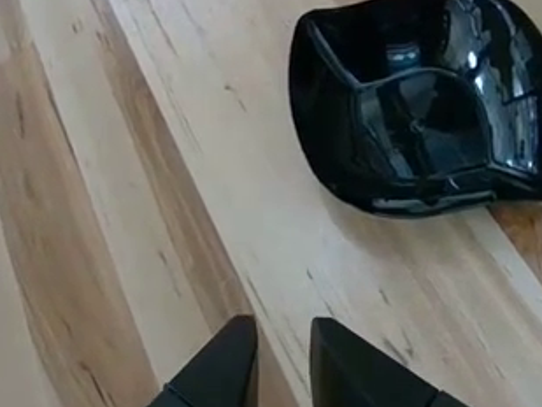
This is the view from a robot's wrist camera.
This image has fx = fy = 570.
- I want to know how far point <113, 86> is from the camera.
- It's 10.6 inches away.
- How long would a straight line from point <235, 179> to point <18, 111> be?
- Around 5.0 inches, point to point.
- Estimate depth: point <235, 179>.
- Estimated at 9.1 inches.
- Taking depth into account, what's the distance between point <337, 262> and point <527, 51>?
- It's about 3.6 inches.
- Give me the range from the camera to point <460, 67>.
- Approximately 7.9 inches.
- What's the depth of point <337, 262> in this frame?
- The depth is 8.1 inches.
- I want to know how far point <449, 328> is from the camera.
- Its depth is about 7.4 inches.
